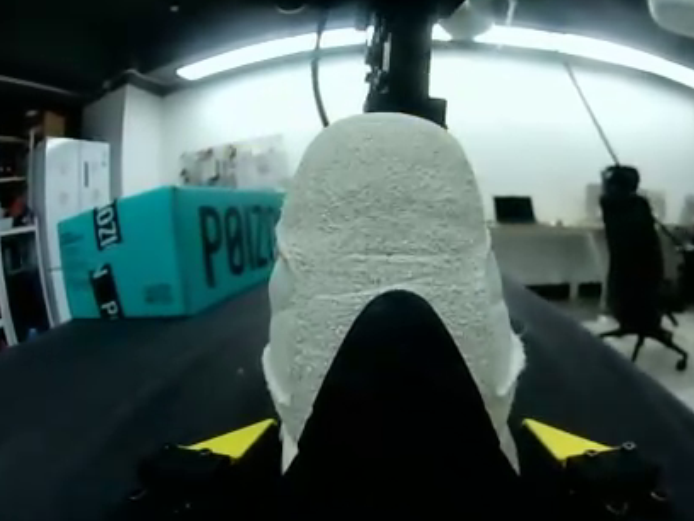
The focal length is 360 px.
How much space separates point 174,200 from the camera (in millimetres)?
389

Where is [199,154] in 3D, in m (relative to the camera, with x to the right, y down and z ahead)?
(-1.567, -1.134, 3.462)

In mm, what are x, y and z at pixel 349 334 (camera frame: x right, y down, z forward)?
(0, 16, 78)

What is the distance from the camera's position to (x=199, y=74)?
9.941ft

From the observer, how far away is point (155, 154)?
3.49 metres

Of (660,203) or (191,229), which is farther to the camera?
(660,203)

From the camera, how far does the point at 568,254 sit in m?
2.95

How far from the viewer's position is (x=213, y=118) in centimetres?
340.5

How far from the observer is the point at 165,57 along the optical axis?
2942 millimetres

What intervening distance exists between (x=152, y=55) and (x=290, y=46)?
1.60 meters

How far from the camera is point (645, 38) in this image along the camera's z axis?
204.7cm

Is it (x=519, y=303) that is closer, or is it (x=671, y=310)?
(x=519, y=303)

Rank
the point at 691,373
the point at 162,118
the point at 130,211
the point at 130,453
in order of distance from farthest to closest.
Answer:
1. the point at 162,118
2. the point at 691,373
3. the point at 130,211
4. the point at 130,453

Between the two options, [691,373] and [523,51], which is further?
[523,51]

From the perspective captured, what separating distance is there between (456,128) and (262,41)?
1.90 metres

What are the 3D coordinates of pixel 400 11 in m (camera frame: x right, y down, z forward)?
(0.016, -0.097, 0.113)

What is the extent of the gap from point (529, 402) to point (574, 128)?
3.53m

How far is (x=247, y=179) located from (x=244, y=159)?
304mm

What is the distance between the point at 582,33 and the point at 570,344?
11.344ft

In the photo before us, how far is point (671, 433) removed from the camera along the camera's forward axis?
0.10 metres

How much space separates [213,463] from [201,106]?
408.6 centimetres

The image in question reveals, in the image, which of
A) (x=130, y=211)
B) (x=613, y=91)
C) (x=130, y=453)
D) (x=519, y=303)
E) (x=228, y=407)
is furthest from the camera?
(x=613, y=91)

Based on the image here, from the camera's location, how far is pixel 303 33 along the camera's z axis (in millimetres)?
2623
